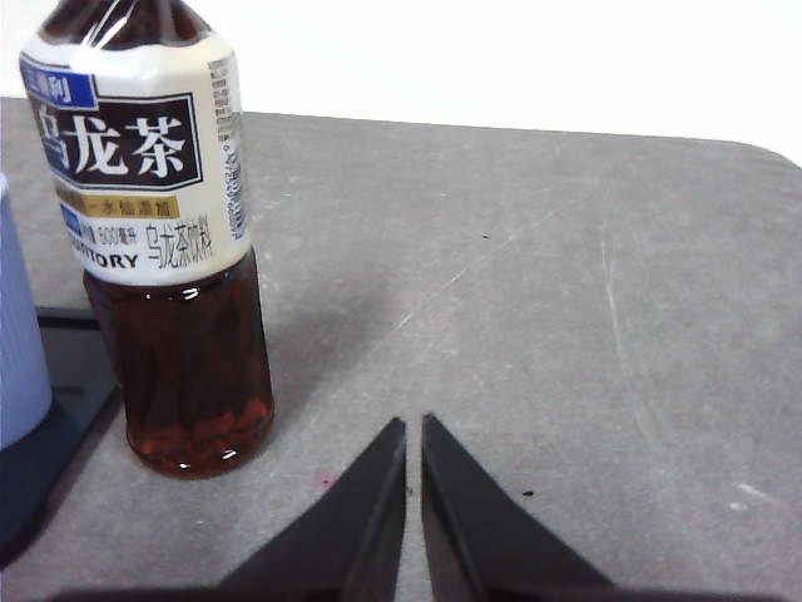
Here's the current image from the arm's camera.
Along the gripper's pointing direction, the dark oolong bottle at pixel (156, 238) lies ahead of the fingertips by 7 cm.
The lateral and vertical move bringing the gripper in line with the dark oolong bottle at pixel (156, 238) is 8 cm to the left and 3 cm up.
